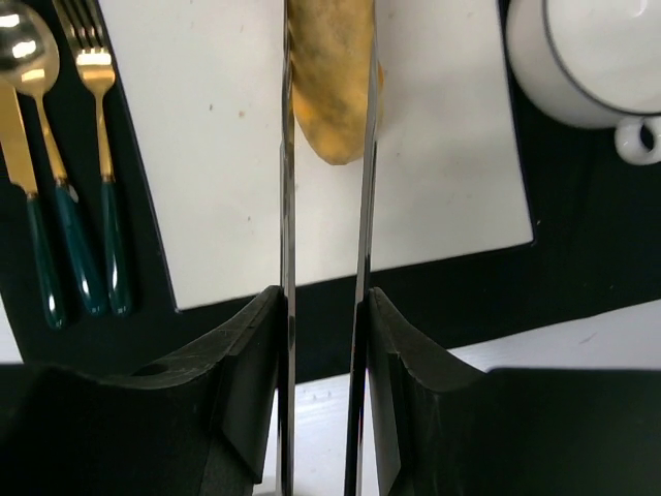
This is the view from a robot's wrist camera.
Question: Could you estimate how far the plate near (226, 155) is from the camera? In mm, please. Roughly is fine. Tell me briefly.
Answer: It's roughly 236 mm from the lens.

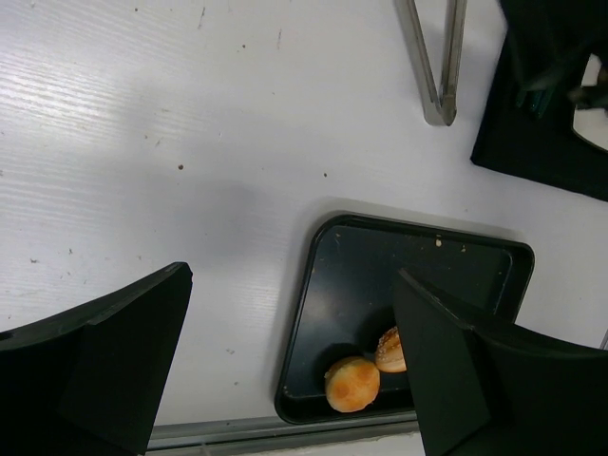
Question: Could you estimate how far the seeded roll near (389, 351) is from the camera? In mm, please. Roughly is fine. Tell me briefly.
Answer: It's roughly 418 mm from the lens.

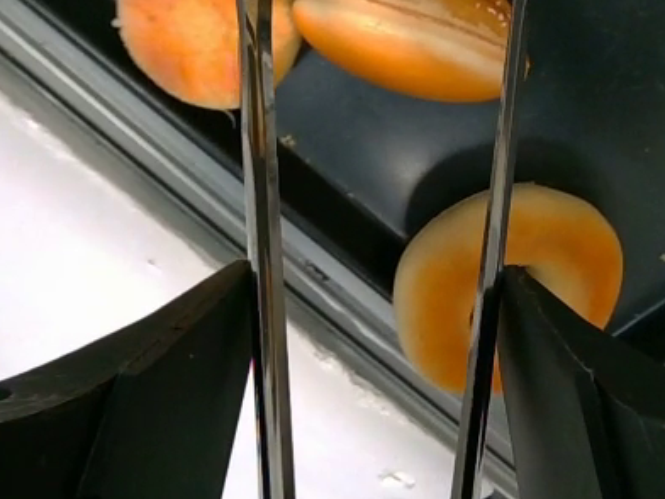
Question: Could you estimate how far the round bun near (182, 11) is from the camera? In mm, please. Roughly is fine. Tell me briefly.
Answer: It's roughly 230 mm from the lens.

